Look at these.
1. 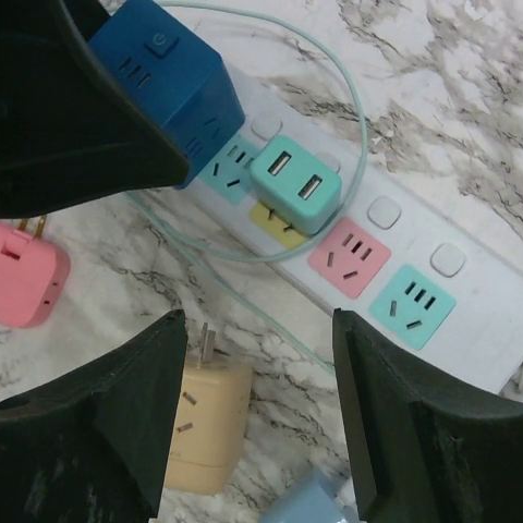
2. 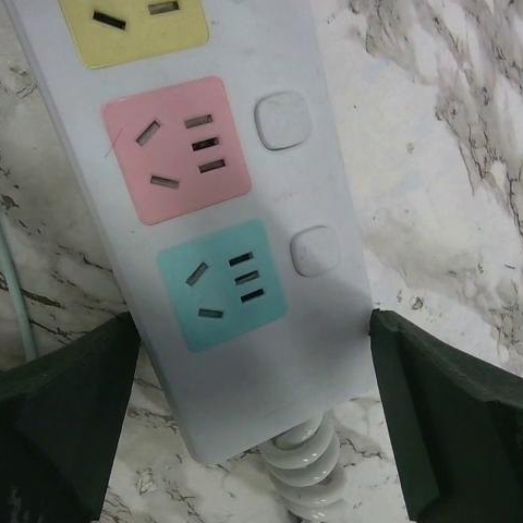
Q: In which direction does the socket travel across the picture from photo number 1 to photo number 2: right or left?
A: left
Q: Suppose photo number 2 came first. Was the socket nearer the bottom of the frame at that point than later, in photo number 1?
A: no
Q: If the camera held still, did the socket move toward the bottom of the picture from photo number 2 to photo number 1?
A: yes
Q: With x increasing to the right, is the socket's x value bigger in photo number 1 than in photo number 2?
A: yes
